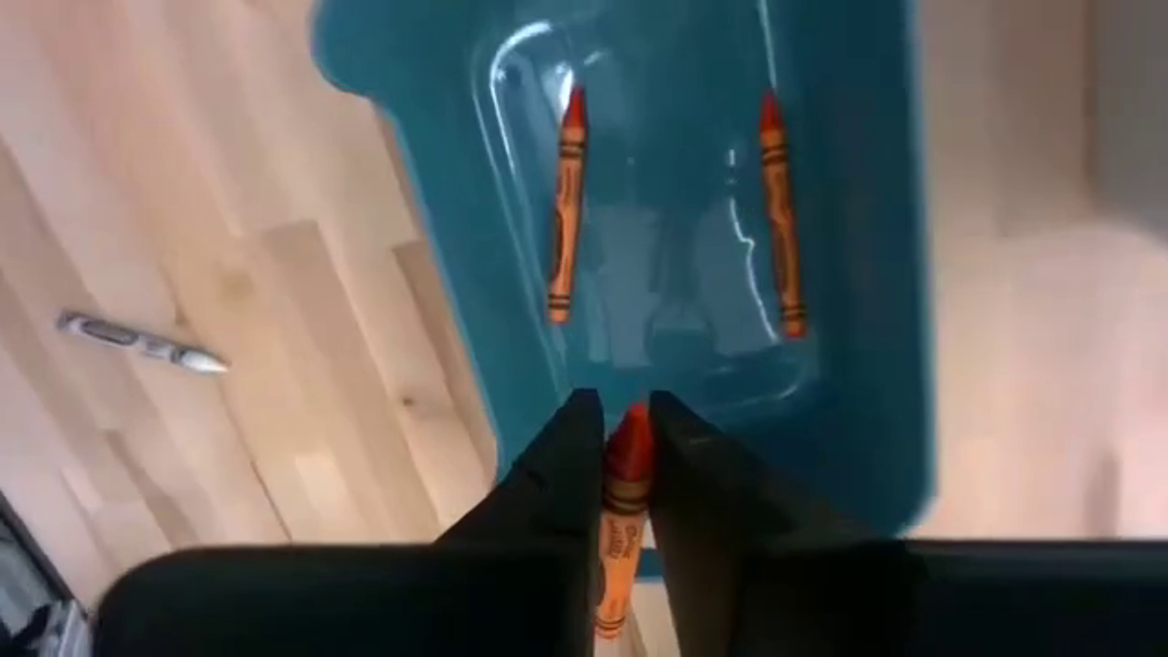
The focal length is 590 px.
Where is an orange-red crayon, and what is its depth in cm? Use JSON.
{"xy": [772, 130], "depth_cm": 20.6}
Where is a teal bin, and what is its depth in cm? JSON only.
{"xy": [468, 66], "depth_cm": 21.5}
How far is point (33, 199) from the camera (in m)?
0.275
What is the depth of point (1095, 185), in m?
0.203
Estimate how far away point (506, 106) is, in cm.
22.3
